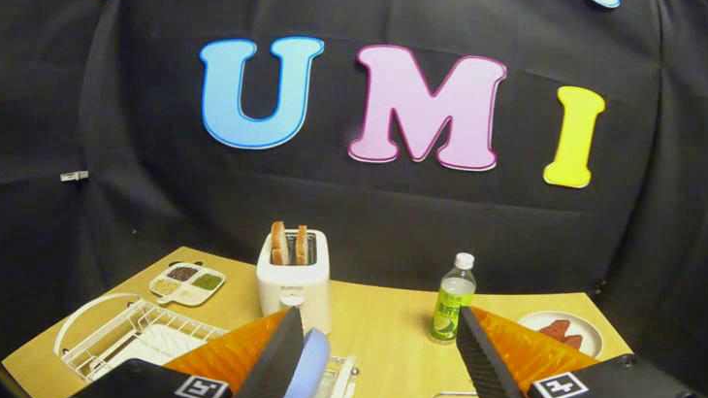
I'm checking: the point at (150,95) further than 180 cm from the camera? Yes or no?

no

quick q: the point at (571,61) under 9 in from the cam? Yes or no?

no

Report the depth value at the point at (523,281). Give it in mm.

about 777 mm

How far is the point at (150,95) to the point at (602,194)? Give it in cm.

about 132 cm

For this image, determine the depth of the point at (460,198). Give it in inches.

about 28 in

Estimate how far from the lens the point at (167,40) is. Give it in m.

about 0.68 m

